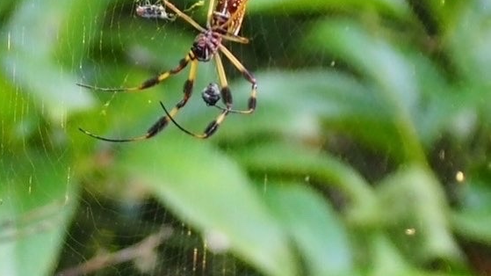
Does the width of the green leaf at (213, 201) exceed 0.02m? (yes/no)
yes
